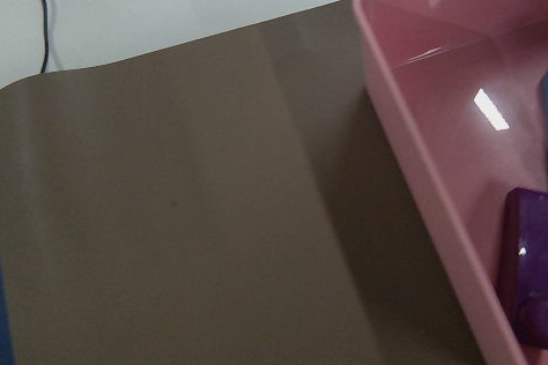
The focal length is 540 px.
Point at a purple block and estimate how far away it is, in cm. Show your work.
Pixel: (534, 282)
Opposite edges: (531, 191), (538, 347)
Apparent size = √((538 - 531)² + (347 - 191)²) = 156 px
Physical size ≈ 9.1 cm
Depth = focal length × physical size / apparent size = 540 × 9.1 / 156 = 31.5 cm
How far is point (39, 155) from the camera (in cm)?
36.7
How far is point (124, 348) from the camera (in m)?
0.328
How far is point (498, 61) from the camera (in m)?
0.394
